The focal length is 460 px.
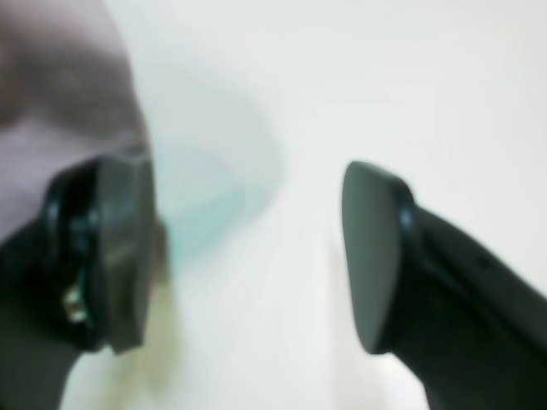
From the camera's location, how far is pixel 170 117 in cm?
13.4

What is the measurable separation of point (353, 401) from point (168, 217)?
93 millimetres

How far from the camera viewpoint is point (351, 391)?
161 millimetres

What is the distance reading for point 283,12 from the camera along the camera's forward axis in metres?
0.137

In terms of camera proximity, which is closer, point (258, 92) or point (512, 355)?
point (512, 355)

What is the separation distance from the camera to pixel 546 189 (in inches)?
6.46

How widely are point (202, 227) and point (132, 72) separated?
0.049 meters

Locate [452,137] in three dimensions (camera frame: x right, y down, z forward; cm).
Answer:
(5.8, -2.2, 15.4)

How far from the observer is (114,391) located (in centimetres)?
14.2

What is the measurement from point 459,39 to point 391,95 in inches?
1.09

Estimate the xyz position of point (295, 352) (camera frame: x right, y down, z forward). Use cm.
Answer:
(0.7, 5.1, 15.5)

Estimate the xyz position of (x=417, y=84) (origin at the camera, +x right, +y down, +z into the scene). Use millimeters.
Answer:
(45, -38, 149)

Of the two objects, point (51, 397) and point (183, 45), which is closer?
point (51, 397)

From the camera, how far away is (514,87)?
156 mm

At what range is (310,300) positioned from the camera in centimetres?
15.3

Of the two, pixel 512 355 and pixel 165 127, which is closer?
pixel 512 355

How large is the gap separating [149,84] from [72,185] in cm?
5.9

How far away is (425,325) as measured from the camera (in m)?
0.083

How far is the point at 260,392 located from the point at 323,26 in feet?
0.393

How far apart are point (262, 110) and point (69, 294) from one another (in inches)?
3.21

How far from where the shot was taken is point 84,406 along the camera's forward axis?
0.141 meters
